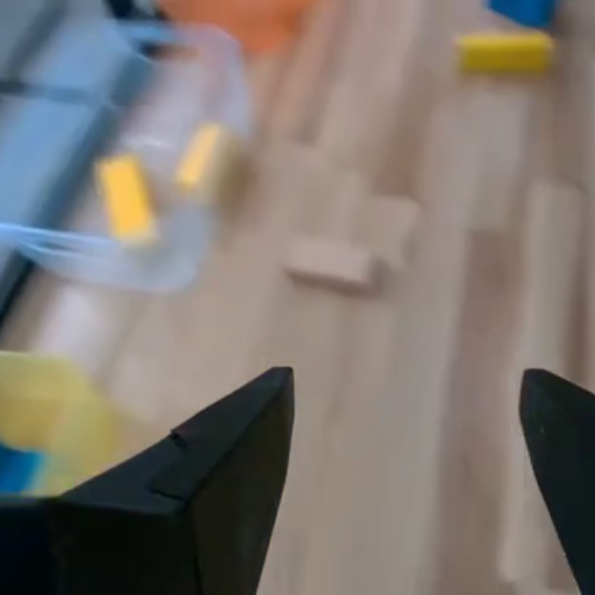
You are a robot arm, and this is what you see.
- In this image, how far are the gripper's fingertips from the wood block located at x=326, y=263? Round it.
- The Euclidean distance from the gripper fingertips to the wood block located at x=326, y=263 is 11 inches.
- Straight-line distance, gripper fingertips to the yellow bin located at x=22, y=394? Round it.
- Distance from the fingertips to the yellow bin: 14 inches.
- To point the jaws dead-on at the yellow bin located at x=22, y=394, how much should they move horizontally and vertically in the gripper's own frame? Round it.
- To center the yellow bin located at x=22, y=394 on the tool axis, the gripper moves 10 inches left and 5 inches down.
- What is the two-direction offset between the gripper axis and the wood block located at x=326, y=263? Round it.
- The sideways and vertical offset from the gripper's axis to the wood block located at x=326, y=263 is 2 inches left and 2 inches down.
